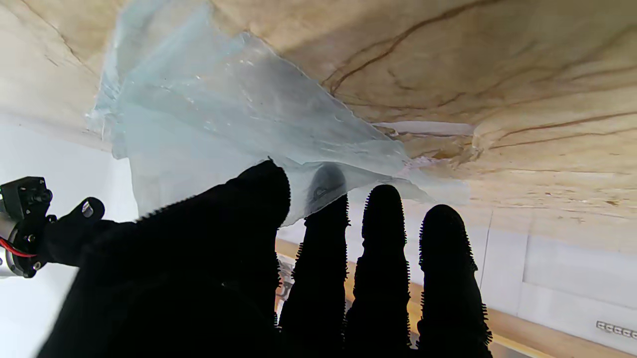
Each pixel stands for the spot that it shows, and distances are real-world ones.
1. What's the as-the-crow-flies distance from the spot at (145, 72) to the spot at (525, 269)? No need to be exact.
0.49 meters
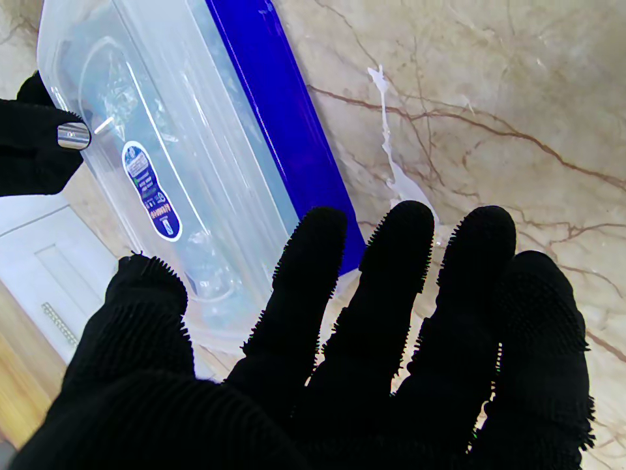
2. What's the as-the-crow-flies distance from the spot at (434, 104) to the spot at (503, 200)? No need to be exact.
0.05 meters
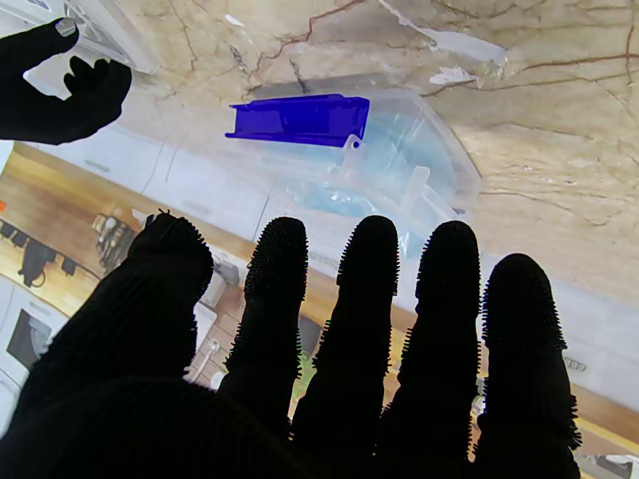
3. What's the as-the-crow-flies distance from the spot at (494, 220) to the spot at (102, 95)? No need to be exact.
0.40 meters
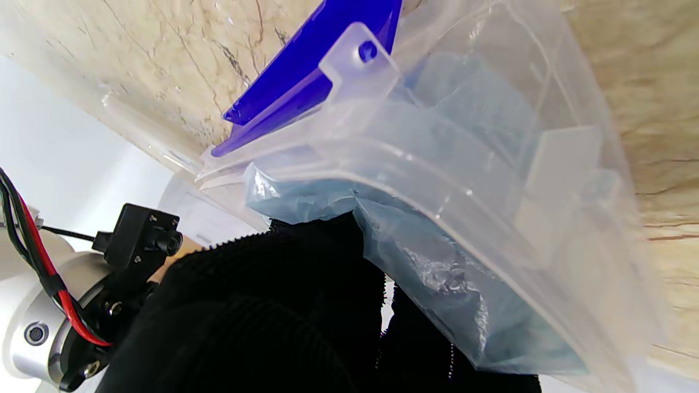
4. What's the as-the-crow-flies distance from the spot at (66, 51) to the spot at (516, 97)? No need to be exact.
0.47 meters
